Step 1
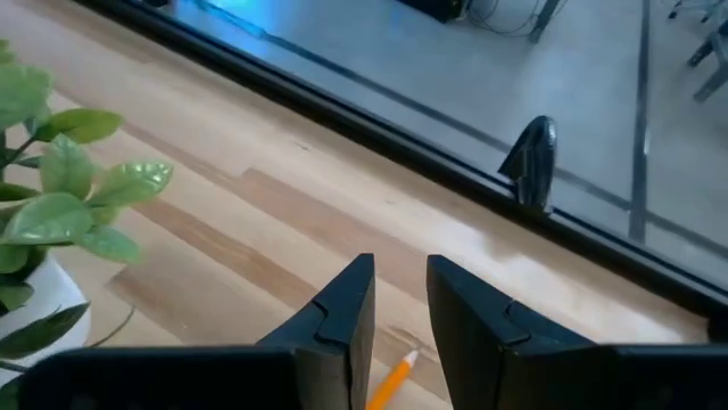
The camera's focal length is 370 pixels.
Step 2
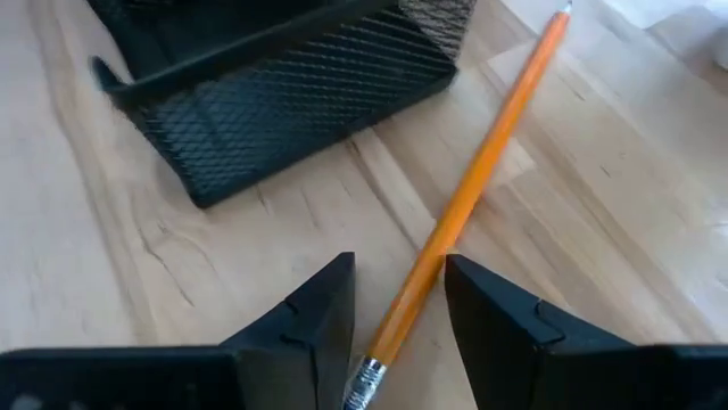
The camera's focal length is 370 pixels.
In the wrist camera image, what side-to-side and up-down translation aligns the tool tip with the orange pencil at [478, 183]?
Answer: 25 mm right / 20 mm up
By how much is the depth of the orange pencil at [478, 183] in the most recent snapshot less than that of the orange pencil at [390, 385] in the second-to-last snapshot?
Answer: 74 mm
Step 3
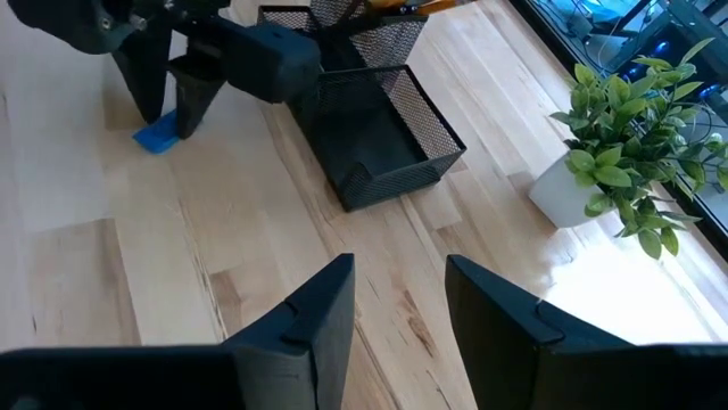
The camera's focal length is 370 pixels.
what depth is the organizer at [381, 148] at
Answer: approximately 352 mm
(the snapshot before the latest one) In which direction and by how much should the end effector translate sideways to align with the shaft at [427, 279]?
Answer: 6 mm right
